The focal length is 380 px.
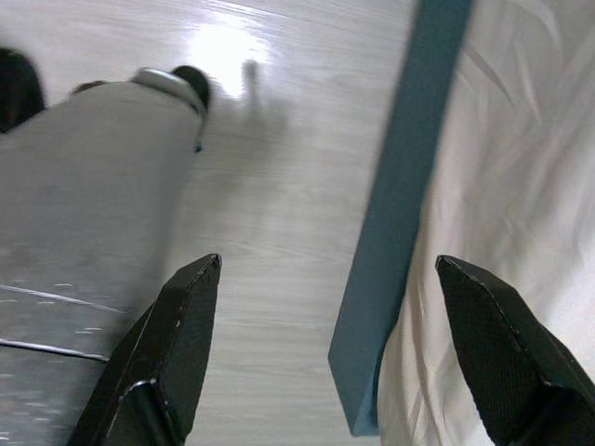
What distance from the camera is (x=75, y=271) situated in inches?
3.71

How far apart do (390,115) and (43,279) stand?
61.2cm

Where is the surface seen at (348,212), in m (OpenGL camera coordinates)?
(0.089, 0.010, -0.676)

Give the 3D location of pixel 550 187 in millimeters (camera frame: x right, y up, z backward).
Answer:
(186, 23, -277)

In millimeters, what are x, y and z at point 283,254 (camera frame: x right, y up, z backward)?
(-27, -65, -676)

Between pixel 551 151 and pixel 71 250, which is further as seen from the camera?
pixel 551 151

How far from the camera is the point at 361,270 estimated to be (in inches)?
26.30

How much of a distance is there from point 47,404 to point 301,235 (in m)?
0.600

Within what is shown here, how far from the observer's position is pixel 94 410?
0.061 metres

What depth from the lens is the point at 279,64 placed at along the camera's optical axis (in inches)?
22.35

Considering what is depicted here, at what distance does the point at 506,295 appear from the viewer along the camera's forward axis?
84mm

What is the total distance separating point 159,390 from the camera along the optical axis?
0.066m

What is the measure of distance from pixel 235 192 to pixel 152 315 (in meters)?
0.552

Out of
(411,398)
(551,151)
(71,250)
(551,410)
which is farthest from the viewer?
(411,398)

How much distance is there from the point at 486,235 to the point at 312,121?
35.1cm

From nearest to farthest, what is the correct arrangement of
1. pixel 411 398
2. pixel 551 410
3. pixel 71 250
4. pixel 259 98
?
pixel 551 410, pixel 71 250, pixel 411 398, pixel 259 98

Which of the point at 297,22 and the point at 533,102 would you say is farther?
the point at 297,22

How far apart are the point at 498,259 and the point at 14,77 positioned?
0.624 metres

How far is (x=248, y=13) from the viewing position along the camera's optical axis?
1.767 ft

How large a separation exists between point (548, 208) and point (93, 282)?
29.9cm

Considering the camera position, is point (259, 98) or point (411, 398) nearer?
point (411, 398)

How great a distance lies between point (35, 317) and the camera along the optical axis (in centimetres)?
8.4

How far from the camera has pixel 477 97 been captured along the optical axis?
0.370 meters
